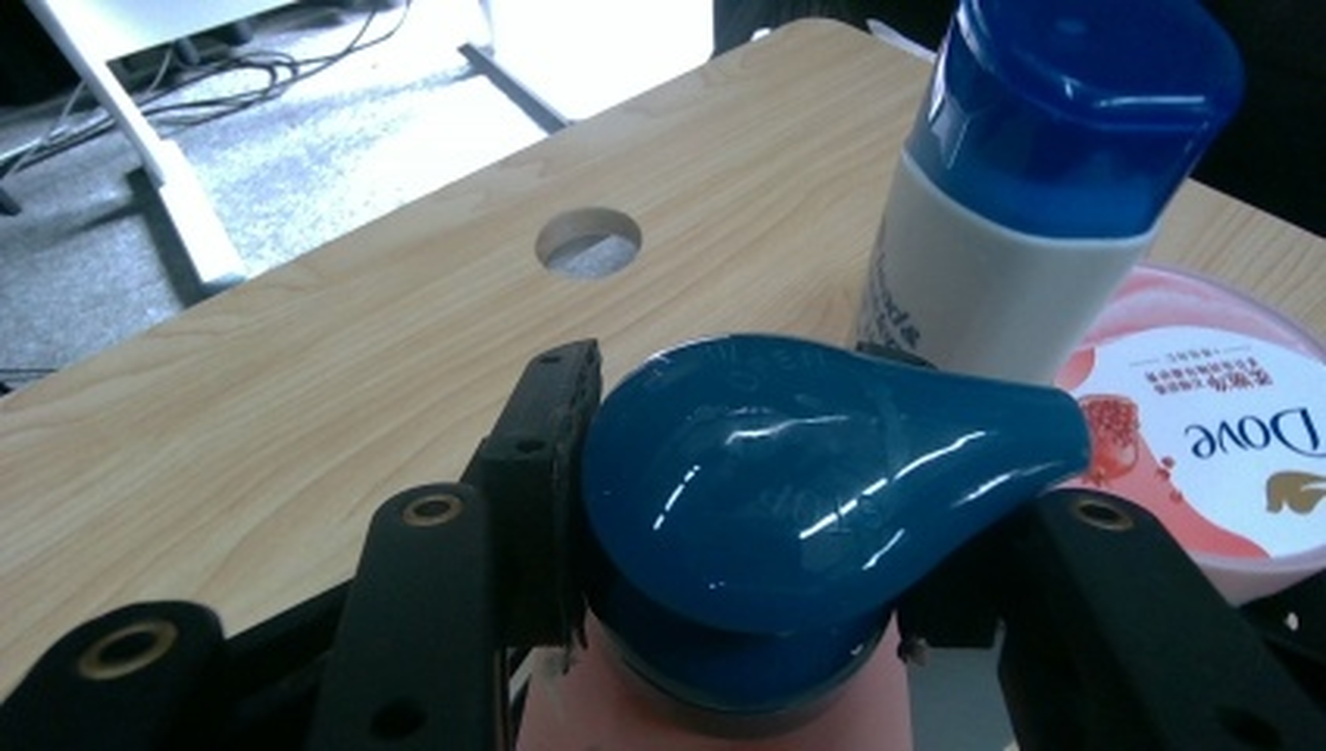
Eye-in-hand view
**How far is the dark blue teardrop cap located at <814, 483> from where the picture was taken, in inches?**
about 2.7 in

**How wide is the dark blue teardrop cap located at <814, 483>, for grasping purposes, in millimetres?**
about 47 mm

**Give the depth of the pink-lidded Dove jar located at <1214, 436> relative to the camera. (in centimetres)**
about 16.1 cm

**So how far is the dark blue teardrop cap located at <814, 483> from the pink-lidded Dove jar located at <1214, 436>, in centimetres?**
about 14.9 cm

